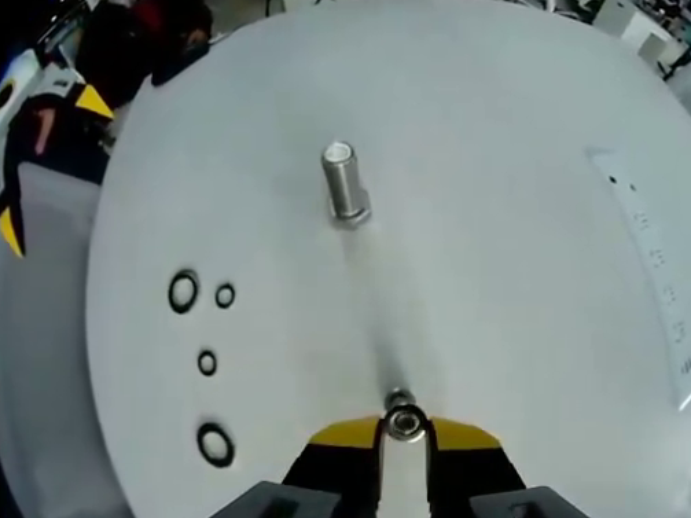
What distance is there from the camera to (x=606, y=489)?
0.10 meters

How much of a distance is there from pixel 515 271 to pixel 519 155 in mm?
113

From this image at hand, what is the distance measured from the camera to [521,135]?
22.4cm

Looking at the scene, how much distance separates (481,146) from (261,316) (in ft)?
0.73

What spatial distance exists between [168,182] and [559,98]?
44.6cm

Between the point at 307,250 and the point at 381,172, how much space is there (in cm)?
8.3

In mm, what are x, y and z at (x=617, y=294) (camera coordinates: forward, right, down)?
(163, 223, 22)

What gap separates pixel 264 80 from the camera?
0.29 meters

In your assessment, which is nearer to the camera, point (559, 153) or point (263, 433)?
point (263, 433)

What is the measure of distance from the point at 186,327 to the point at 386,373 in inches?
6.06

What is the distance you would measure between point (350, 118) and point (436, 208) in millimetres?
118

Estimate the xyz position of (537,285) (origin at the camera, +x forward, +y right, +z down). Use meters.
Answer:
(0.176, 0.136, 0.016)

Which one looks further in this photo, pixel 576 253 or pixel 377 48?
pixel 377 48

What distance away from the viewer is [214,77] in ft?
1.03

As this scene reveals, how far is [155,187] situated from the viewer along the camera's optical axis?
25.4cm

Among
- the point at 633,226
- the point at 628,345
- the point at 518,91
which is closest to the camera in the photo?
the point at 628,345

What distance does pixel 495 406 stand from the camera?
153mm

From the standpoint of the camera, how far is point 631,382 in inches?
5.32

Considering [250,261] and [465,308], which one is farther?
[250,261]

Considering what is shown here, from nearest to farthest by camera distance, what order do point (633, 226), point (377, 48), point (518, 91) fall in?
point (633, 226) < point (518, 91) < point (377, 48)

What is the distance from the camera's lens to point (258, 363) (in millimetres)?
182

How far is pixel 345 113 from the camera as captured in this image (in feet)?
0.82

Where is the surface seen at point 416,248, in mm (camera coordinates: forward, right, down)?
(196, 48, -8)
